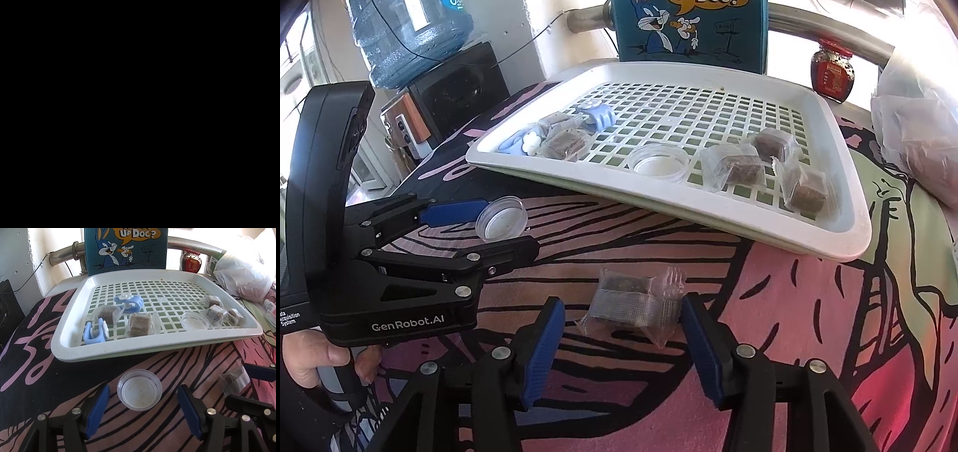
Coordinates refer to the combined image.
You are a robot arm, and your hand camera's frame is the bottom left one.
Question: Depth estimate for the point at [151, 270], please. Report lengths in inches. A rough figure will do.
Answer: Estimated at 11 inches.

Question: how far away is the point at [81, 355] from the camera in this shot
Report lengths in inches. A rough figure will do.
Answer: That's 4 inches.

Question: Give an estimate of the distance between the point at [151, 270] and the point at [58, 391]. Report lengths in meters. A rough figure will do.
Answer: Looks like 0.31 meters.

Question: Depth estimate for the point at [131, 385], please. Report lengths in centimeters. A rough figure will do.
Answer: It's 12 centimeters away.

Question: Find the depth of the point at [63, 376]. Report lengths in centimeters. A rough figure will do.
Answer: It's 13 centimeters away.

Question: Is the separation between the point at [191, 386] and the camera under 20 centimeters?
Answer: Yes

